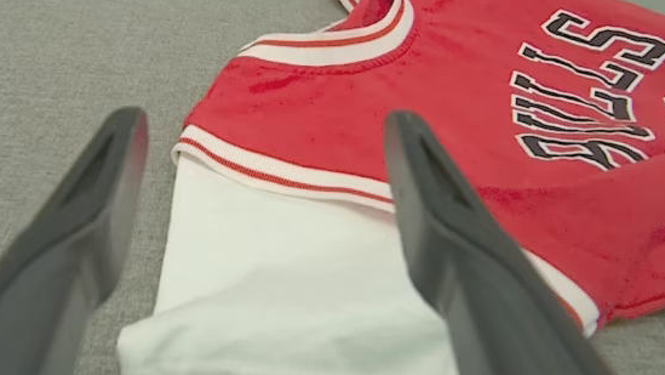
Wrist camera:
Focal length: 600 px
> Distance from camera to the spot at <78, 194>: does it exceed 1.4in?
Yes
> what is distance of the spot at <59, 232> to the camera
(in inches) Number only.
3.0
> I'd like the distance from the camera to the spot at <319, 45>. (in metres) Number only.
0.287
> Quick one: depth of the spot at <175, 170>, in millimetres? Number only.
237
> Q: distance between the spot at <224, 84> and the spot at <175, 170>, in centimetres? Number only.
5.4
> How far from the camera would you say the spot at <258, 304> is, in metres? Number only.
0.184
